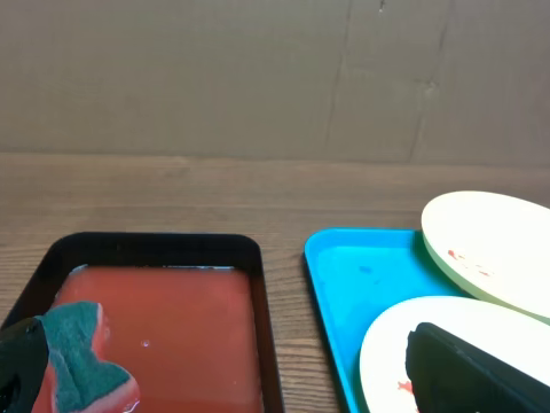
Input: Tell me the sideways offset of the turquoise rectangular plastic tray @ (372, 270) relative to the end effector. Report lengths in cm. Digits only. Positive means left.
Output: -14.5
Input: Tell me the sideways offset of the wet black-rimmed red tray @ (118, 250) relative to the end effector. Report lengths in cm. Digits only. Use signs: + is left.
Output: +10.5
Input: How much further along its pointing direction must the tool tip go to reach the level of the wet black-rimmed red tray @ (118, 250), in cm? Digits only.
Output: 23.1
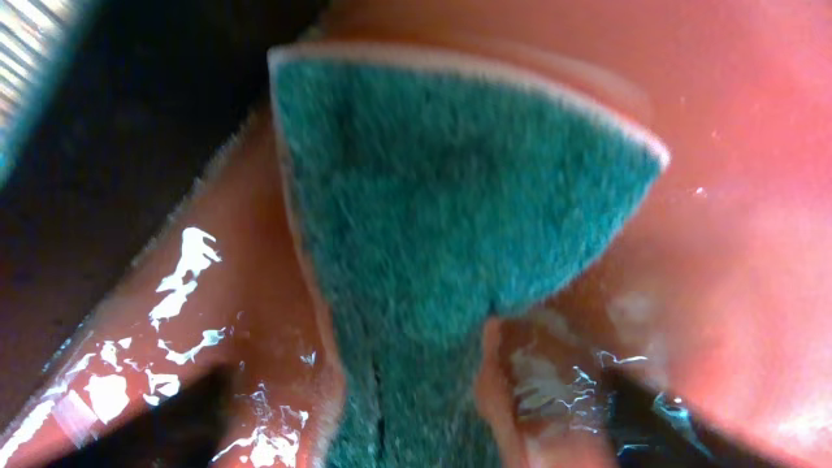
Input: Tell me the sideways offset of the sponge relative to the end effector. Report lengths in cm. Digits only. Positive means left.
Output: -1.2
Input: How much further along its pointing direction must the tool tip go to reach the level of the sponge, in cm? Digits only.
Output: 1.2
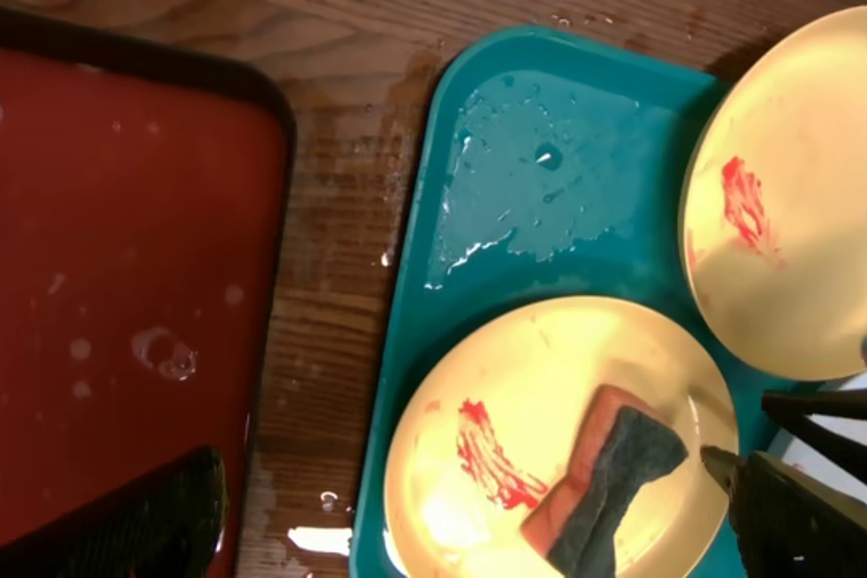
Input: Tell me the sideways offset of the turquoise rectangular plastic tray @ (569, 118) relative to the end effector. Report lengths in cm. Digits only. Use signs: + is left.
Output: -4.3
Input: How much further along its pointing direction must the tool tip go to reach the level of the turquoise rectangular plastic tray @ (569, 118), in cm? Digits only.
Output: 19.3
